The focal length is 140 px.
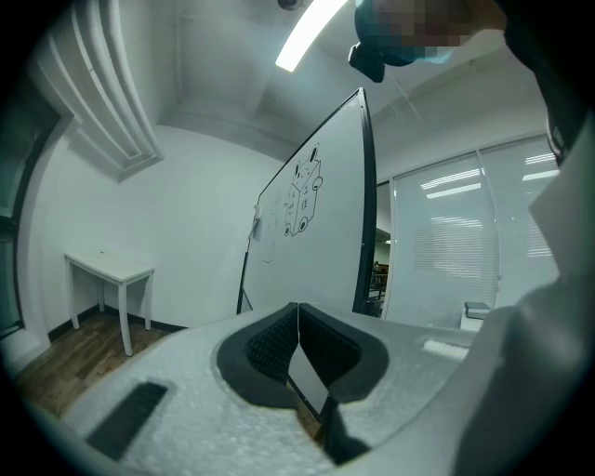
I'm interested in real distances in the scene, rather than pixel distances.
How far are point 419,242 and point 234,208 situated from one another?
213.1 cm

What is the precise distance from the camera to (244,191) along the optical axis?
1665 mm

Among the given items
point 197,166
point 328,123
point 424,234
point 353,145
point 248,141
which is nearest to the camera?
point 353,145

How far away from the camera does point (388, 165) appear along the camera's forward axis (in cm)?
172.3

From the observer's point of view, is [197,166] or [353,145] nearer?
[353,145]

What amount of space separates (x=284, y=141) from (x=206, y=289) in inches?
95.38

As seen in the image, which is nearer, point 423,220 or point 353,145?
point 353,145

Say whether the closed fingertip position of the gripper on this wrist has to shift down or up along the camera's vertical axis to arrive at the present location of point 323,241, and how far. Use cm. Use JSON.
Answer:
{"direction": "up", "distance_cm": 4.1}

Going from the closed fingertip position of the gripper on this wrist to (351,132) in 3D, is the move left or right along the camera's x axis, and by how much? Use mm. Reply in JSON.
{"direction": "right", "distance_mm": 130}

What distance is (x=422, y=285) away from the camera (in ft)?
3.591

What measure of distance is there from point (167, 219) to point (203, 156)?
0.881 m

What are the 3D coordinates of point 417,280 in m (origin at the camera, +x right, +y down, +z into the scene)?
(1.235, 0.457, 1.151)

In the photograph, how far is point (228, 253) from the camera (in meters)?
1.539

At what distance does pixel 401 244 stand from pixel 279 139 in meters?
2.311

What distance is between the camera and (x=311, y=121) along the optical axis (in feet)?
6.552

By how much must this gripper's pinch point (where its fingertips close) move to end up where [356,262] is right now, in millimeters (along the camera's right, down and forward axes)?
(94, -7, 121)

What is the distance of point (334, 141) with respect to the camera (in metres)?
0.368

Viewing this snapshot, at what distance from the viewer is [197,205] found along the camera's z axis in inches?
54.99

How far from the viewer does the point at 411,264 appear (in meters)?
1.248

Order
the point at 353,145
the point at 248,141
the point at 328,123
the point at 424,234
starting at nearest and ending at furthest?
the point at 353,145
the point at 328,123
the point at 424,234
the point at 248,141

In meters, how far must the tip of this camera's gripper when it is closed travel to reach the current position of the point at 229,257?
1.659

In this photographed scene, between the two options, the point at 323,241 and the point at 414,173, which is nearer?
the point at 323,241

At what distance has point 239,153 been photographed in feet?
5.425

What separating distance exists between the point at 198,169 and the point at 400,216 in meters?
2.499

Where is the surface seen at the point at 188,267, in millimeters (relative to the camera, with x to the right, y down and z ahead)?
(-1226, 350, 1320)

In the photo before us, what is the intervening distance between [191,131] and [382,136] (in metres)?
2.873

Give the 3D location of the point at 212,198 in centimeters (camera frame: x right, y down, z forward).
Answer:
(-100.6, -44.4, 147.7)
